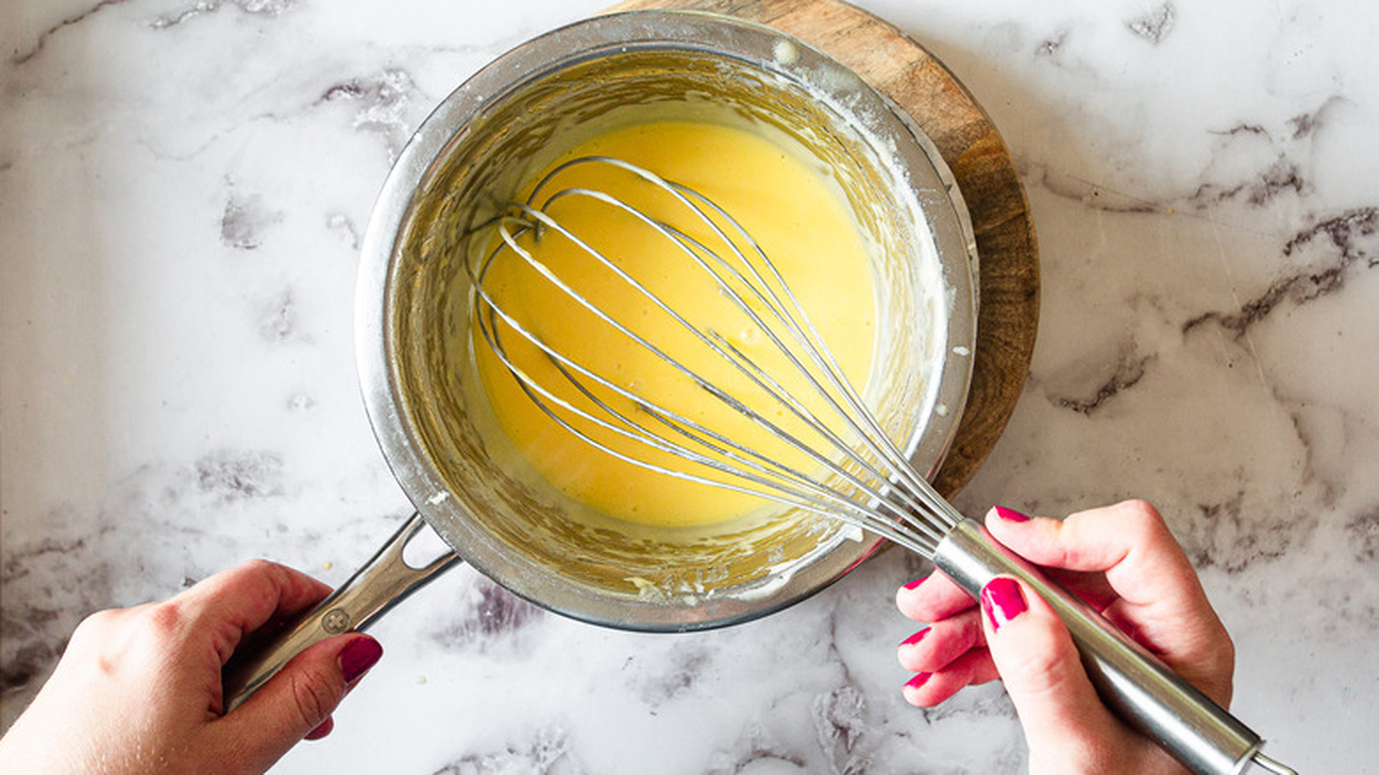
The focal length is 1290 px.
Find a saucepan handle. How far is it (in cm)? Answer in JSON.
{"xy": [336, 613], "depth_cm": 36.5}
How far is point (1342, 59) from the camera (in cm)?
44.2
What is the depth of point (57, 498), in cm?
45.6
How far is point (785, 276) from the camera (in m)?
0.424
